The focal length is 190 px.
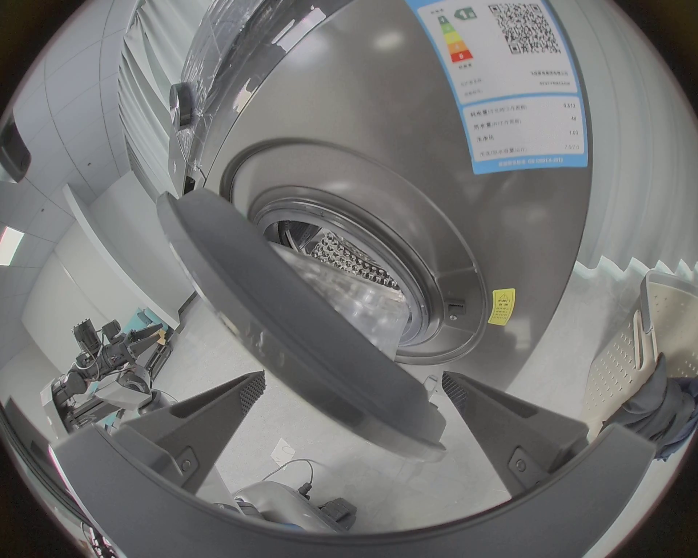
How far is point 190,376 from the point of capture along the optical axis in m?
1.116

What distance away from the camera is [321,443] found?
0.515m

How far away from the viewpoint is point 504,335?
0.154 meters

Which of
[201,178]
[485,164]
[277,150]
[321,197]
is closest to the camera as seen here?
[485,164]

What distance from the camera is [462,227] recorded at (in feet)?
0.354

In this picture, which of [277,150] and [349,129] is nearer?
[349,129]

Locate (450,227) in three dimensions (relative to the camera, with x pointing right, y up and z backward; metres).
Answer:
(0.066, 0.034, -0.112)

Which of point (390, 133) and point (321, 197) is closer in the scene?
point (390, 133)

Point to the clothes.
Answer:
[657, 415]

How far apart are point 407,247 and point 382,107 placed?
0.344 feet

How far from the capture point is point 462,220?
0.104 meters

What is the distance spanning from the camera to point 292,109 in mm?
96

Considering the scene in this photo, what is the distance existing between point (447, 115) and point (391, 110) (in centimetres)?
2.9

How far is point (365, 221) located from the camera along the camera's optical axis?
0.518 feet

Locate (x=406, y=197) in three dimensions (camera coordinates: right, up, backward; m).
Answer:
(0.037, 0.053, -0.115)

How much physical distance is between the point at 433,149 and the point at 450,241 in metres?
0.062

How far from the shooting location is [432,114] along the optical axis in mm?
69

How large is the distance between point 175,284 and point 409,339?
3.003m
